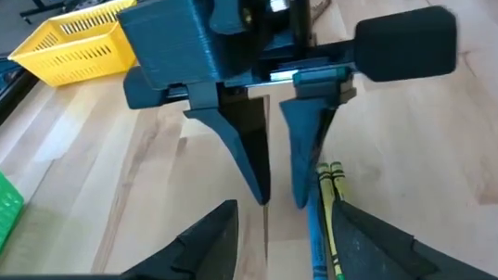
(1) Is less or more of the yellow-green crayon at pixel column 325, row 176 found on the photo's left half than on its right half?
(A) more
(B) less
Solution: (B)
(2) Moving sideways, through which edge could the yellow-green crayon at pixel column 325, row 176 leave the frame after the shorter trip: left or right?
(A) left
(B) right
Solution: (B)
